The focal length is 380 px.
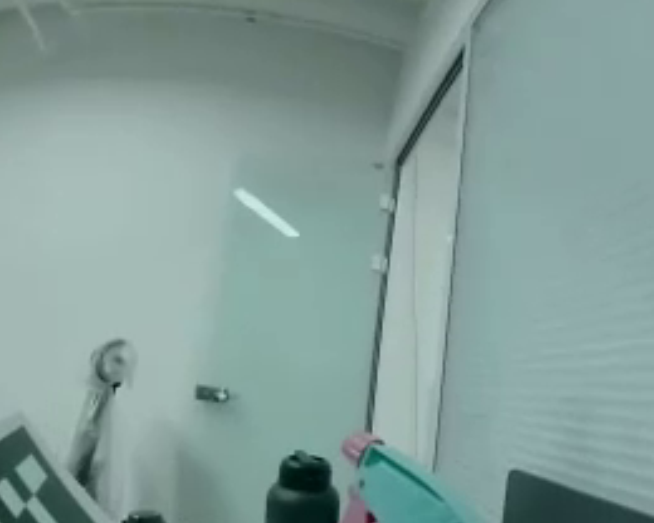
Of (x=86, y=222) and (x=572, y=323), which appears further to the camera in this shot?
(x=86, y=222)

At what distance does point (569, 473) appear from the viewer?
0.390 metres

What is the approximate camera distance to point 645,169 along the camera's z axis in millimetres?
404

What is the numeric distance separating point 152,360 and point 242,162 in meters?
1.112

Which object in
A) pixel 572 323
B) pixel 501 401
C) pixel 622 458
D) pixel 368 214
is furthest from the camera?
pixel 368 214

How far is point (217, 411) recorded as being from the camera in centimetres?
178.1

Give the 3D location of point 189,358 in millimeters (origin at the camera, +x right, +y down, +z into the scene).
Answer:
(-684, 443, 1849)

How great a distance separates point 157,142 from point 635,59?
2.206 meters

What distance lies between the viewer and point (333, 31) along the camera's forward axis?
2.452 meters

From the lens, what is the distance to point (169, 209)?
2.055 m

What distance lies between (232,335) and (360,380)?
2.206 ft

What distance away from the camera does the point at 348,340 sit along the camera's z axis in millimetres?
1890

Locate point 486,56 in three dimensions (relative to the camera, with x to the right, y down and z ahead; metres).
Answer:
(0.433, -0.634, 1.067)

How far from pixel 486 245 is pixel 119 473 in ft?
4.785

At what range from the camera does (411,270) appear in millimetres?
1642

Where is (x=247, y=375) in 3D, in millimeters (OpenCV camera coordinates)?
(-401, 539, 1832)

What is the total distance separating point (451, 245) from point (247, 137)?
61.14 inches

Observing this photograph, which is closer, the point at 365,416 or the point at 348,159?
the point at 365,416

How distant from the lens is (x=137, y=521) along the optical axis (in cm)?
29.1

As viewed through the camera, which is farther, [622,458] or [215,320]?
[215,320]

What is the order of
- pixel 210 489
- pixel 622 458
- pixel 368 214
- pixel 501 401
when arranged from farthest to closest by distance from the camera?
pixel 368 214 → pixel 210 489 → pixel 501 401 → pixel 622 458

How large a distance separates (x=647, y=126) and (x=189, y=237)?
6.395ft

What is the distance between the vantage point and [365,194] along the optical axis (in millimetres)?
2123
